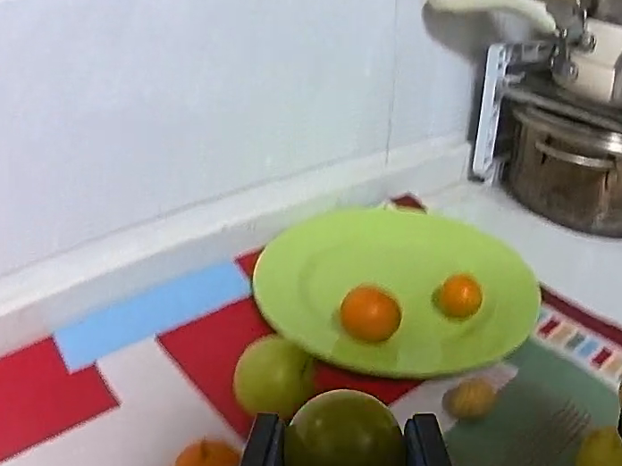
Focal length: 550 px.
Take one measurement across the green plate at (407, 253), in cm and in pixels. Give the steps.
Actual size: about 21.6 cm
Edge pixels: (253, 278), (539, 307)
Size in the image = sqrt((539 - 253)^2 + (307 - 278)^2) = 287 px
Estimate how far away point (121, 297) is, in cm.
39.0
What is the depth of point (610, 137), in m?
0.467
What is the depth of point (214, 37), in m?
0.363
